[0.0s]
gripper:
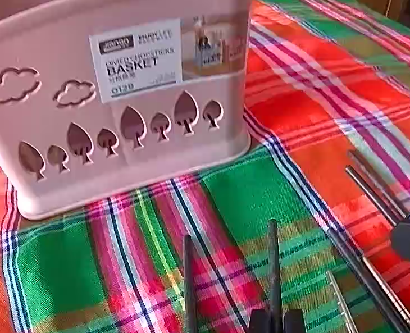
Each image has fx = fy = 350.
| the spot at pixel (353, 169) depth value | 19 centimeters |
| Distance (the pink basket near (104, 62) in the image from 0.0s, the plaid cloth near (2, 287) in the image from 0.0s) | 12 centimeters |
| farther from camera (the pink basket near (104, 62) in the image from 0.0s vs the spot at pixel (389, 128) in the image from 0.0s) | the spot at pixel (389, 128) in the image from 0.0s |
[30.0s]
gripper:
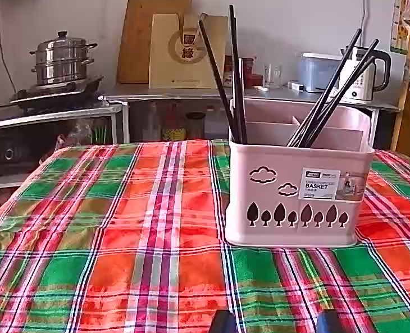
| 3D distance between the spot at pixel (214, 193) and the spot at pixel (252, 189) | 14 centimeters |
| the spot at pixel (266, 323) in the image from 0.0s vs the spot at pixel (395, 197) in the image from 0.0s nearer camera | the spot at pixel (266, 323) in the image from 0.0s |
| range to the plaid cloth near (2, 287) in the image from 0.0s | 15 centimeters |
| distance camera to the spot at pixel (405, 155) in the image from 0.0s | 20 centimeters |
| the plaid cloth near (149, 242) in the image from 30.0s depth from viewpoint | 36 centimeters |
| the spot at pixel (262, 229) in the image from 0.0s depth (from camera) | 16 centimeters |
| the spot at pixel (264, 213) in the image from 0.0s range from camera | 17 centimeters |
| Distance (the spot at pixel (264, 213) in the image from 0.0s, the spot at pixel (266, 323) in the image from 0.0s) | 8 centimeters |
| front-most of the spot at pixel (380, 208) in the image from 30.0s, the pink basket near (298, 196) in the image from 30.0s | the pink basket near (298, 196) in the image from 30.0s |
